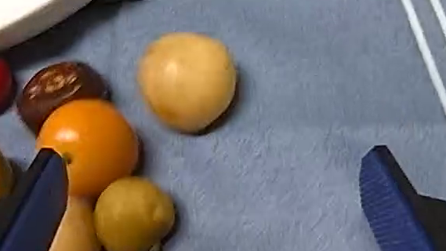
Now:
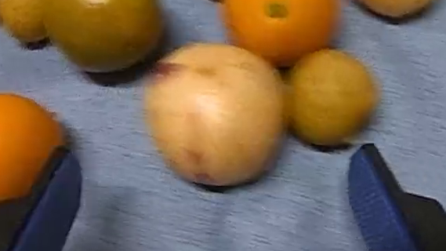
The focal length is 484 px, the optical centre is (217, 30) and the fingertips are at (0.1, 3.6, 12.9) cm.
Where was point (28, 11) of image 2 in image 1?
out of view
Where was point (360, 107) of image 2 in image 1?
[145, 225]
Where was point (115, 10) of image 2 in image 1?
out of view
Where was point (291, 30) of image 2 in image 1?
[82, 172]
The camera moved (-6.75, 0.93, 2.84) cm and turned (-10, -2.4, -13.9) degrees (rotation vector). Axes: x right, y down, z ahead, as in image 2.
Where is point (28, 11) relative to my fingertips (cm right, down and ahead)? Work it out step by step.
Same point in image 1: out of view, so can't triangulate
Depth ~ 16.6 cm
Right of the camera ~ -6.8 cm
Down from the camera ~ -0.7 cm
From the fingertips = (right, down, depth) - fingertips = (-6.8, -0.7, 16.6) - (0.1, 3.6, 12.9) = (-6.9, -4.3, 3.7) cm
Between the fingers? no
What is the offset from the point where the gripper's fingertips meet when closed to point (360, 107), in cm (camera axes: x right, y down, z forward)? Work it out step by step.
Same point in image 1: (145, 225)
Lens distortion: noticeable, but triangulation still works here
With the camera's turn undone = (145, 225) rotated by (10, 2.4, 13.9) degrees = (136, 113)
Disparity in x = 136 - 360 = -224 px
Pixels from centre = 136 - 217 = -81 px
Depth = (focal length * move right - pixels from centre * move ahead) / disparity = (484 * (-6.75) - (-81) * 2.84) / (-224) = (-3267 - (-230.04)) / (-224) = -3036.96 / (-224) = 13.6 cm
Right of the camera ~ 4.2 cm
Down from the camera ~ 2.2 cm
From the fingertips = (right, down, depth) - fingertips = (4.2, 2.2, 13.6) - (0.1, 3.6, 12.9) = (4.1, -1.4, 0.7) cm
Between the fingers? maybe
